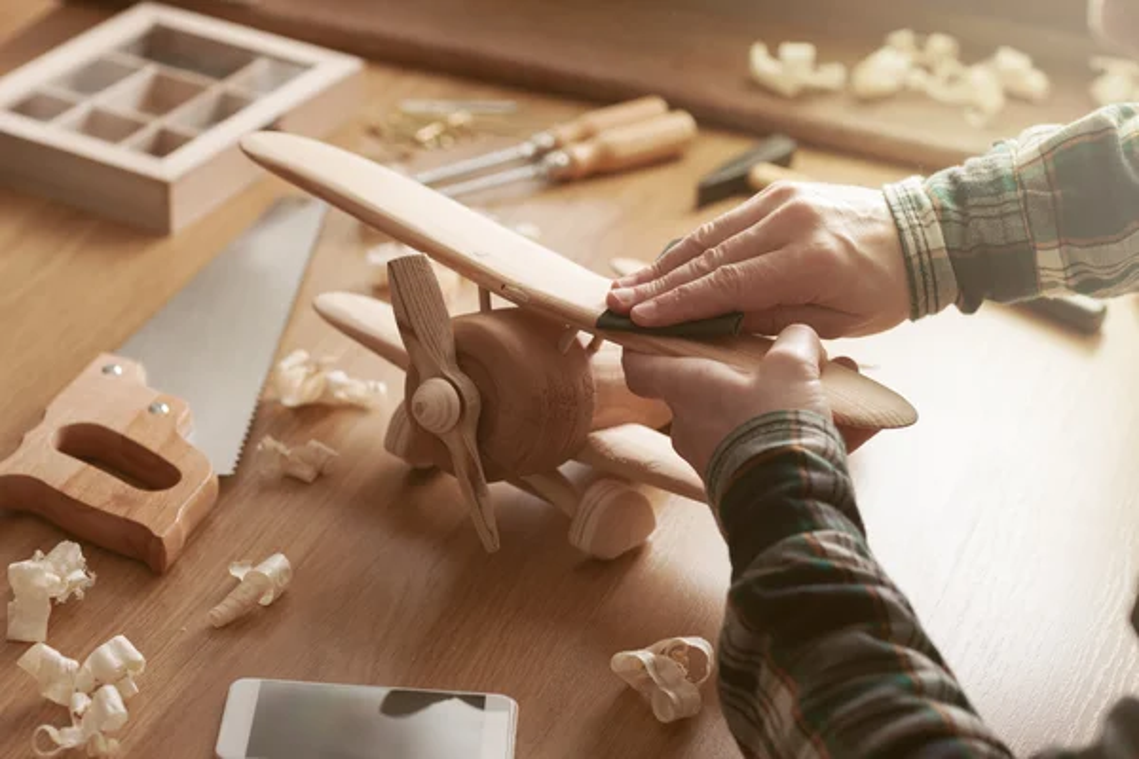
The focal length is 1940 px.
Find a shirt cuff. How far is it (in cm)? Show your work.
Position in the image: (781, 482)
Endpoints: (716, 518), (845, 448)
Size in the image = √((845 − 716)² + (518 − 448)²) = 147 px
True size ≈ 7.0 cm
Distance = focal length × true size / size in the image = 1940 × 7.0 / 147 = 92.4 cm
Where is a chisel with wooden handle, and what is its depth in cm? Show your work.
Position in the image: (597, 154)
Endpoints: (441, 192), (695, 128)
Size in the image = √((695 − 441)² + (192 − 128)²) = 262 px
True size ≈ 18.8 cm
Distance = focal length × true size / size in the image = 1940 × 18.8 / 262 = 139.2 cm
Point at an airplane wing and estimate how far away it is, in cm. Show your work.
Position in the image: (526, 264)
Endpoints: (242, 145), (908, 424)
Size in the image = √((908 − 242)² + (424 − 145)²) = 722 px
True size ≈ 39.9 cm
Distance = focal length × true size / size in the image = 1940 × 39.9 / 722 = 107.2 cm
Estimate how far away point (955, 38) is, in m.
1.55
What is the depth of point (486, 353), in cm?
103.9
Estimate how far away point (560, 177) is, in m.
1.38
